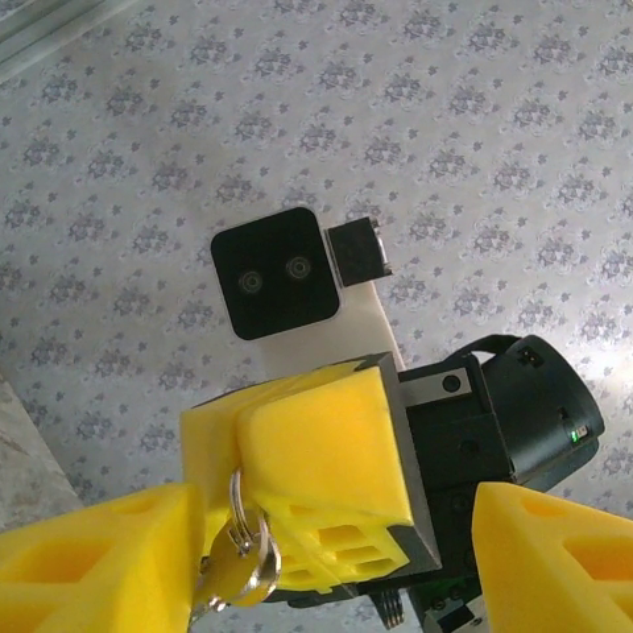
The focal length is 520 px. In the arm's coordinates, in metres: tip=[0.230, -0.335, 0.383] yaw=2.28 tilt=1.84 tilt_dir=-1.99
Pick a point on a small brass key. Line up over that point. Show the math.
Small brass key: pixel (236, 565)
Where the gripper would land: (334, 514)
Error right in the image ~ -0.004 m
Error up in the image ~ -0.006 m
Image right, in the arm's axes = (cos(yaw), sin(yaw)) = (cos(2.28), sin(2.28)) = (-0.651, 0.759)
Image up, in the arm's axes = (-sin(yaw), cos(yaw)) = (-0.759, -0.651)
Move = error right * image right + error up * image up = -0.004 * (-0.651, 0.759) + (-0.006) * (-0.759, -0.651) = (0.007, 0.001) m
Target = tip + move = (0.230, -0.335) + (0.007, 0.001) = (0.237, -0.334) m
Distance to move = sqrt(0.007**2 + 0.001**2) = 0.007 m
Lined up to begin with (within 0.02 m)? 0.007 < 0.02, so yes
